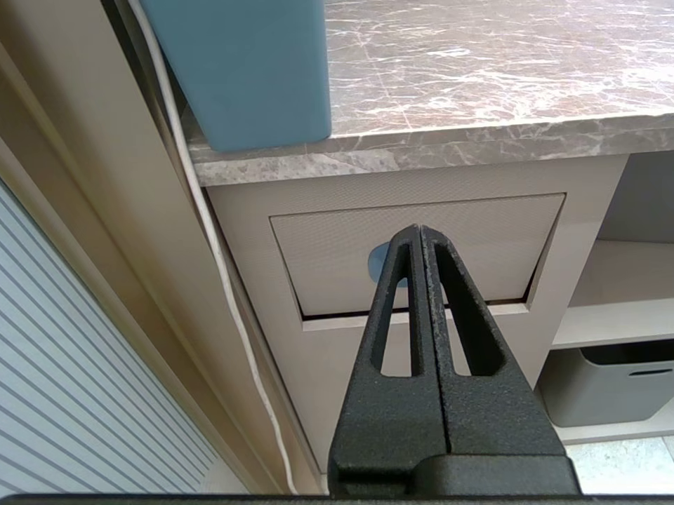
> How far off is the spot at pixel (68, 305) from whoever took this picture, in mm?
386 mm
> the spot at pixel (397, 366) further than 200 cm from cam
no
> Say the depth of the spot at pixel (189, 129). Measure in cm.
37 cm
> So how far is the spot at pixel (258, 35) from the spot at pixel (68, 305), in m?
0.26 m
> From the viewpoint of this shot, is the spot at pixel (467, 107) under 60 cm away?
yes
